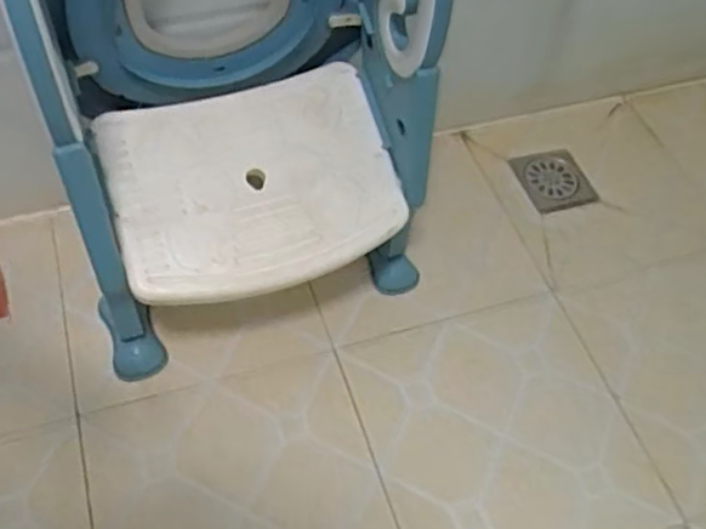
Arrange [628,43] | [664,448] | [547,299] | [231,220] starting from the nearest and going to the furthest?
1. [231,220]
2. [664,448]
3. [547,299]
4. [628,43]

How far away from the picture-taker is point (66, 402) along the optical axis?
80.7cm

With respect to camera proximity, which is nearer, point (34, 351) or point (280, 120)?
point (280, 120)

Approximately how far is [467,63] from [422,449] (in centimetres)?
54.0

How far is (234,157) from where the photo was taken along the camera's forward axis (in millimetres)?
740

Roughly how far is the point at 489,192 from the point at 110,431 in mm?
570

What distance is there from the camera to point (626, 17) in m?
1.02

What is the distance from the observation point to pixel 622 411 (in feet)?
2.78

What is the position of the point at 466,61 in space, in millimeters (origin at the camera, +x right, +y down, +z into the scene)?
(160, -288, 1015)

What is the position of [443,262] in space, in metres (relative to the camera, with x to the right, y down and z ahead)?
(0.117, -0.003, 0.941)

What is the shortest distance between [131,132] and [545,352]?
543 mm

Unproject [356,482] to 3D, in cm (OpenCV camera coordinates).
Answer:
(0.3, 23.5, 79.2)

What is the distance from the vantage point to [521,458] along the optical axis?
81.3cm

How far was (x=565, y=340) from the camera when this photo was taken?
90.3 centimetres

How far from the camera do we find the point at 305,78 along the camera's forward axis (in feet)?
2.56

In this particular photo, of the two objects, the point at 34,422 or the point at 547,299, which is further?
the point at 547,299

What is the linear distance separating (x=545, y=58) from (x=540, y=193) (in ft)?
0.64

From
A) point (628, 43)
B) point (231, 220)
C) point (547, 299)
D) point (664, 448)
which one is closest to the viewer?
point (231, 220)

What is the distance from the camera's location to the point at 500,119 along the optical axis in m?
1.10

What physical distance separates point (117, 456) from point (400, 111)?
1.571 ft

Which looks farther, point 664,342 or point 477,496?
point 664,342

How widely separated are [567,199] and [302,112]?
0.46m

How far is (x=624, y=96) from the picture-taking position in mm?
1151
